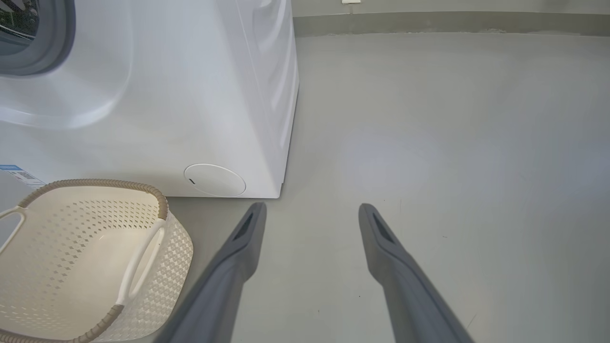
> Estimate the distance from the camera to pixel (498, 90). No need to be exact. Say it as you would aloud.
twenty-four inches
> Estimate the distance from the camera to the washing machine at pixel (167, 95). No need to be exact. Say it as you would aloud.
ten inches
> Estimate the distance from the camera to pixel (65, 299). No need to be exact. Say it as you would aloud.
fifteen inches
